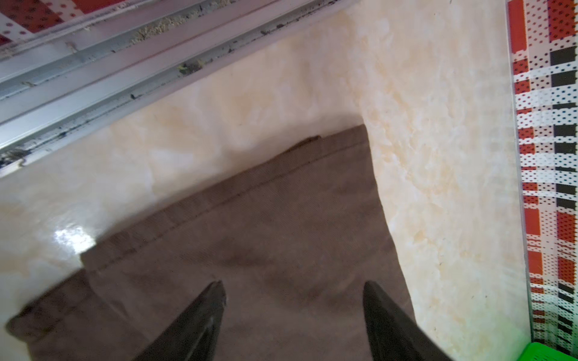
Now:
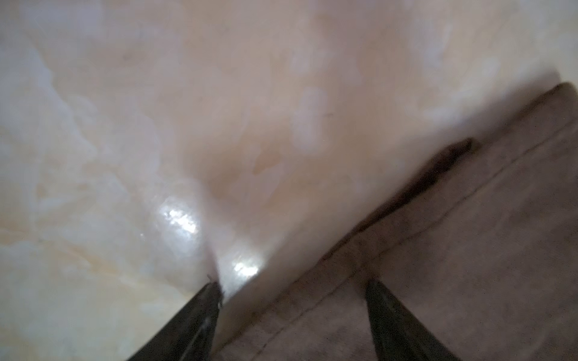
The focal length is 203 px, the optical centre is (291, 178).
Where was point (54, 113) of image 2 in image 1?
[147, 204]
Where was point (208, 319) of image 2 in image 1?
on the gripper
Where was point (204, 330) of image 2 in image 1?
on the gripper
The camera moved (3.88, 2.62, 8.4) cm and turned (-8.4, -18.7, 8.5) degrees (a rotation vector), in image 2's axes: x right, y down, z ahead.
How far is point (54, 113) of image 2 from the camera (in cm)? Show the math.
In image 1: (147, 204)
Lens distortion: small
With the camera's turn undone = (147, 204) rotated by (8.4, 18.7, -8.5) degrees = (234, 186)
Shift in x = 234 - 54 = 180 px
Pixels from centre = 234 - 291 = -57 px
Depth = (focal length · move right - pixels from centre · move ahead) / shift = (203 · 3.88 - (-57) · 8.4) / 180 = (787.64 - (-478.8)) / 180 = 1266.44 / 180 = 7.0 cm
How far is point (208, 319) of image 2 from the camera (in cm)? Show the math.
In image 1: it moves with the camera, so can't triangulate
Depth by eye ≈ 8.3 cm
